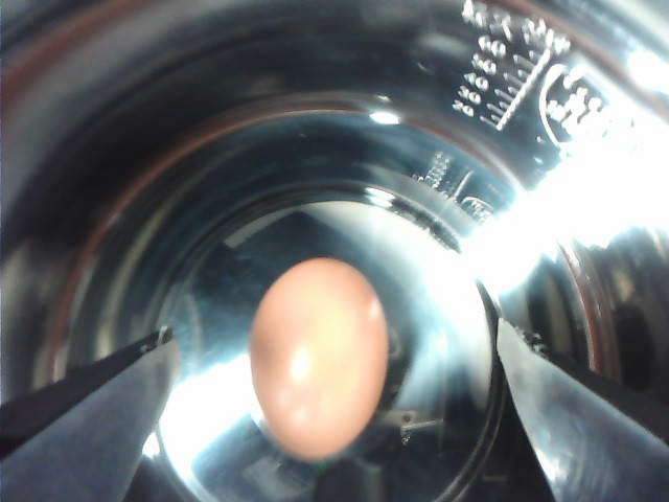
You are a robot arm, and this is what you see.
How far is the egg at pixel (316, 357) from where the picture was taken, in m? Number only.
0.125

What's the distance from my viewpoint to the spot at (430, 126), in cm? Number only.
16.1

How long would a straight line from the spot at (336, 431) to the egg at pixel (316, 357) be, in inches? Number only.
0.8

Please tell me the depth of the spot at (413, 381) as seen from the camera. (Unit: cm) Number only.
18.5

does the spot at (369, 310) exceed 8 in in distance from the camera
No

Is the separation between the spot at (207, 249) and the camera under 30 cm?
Yes

